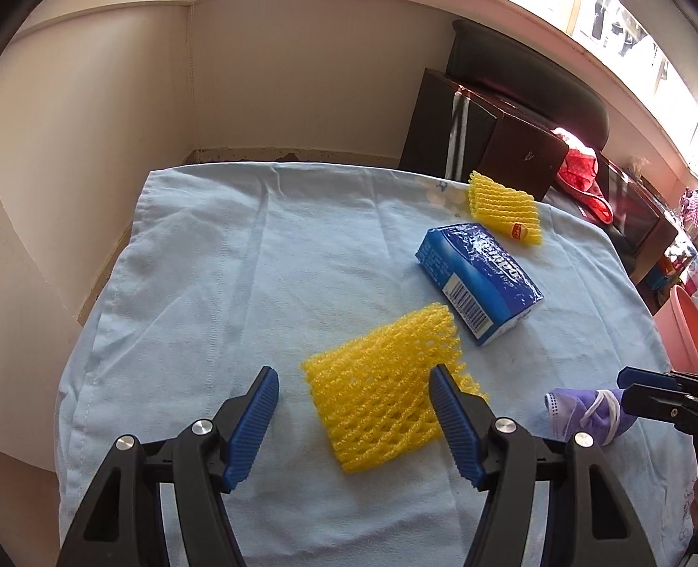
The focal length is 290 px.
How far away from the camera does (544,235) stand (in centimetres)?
24.5

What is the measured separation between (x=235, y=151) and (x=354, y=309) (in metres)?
1.28

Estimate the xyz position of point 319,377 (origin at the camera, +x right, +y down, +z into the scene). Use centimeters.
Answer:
(-1.1, 3.7, 10.7)

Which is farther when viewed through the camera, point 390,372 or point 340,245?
point 340,245

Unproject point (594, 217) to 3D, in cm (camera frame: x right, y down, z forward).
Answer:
(76.9, -22.1, 63.8)

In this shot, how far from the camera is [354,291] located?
0.541 ft

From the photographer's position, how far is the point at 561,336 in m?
0.17

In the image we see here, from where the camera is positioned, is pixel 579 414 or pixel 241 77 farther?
pixel 241 77

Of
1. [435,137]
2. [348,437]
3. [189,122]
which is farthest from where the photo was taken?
[189,122]

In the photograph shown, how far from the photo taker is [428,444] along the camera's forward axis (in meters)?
0.11

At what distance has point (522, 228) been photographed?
0.22m

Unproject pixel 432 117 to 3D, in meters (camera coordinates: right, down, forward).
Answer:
(0.264, -0.539, 0.788)

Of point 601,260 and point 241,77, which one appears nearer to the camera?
point 601,260

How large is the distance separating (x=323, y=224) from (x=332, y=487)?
0.529ft

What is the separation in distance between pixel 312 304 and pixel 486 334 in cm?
9.7

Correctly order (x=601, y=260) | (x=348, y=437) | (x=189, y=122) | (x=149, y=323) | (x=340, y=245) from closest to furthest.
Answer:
(x=348, y=437) → (x=149, y=323) → (x=340, y=245) → (x=601, y=260) → (x=189, y=122)

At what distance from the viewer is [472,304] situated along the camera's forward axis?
0.487 feet

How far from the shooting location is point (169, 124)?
0.82 m

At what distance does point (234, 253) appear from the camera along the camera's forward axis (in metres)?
0.17

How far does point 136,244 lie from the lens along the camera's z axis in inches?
5.66

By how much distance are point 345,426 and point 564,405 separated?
0.379ft

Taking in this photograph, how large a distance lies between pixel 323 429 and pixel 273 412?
0.02 m

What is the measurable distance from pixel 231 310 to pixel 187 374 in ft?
0.14
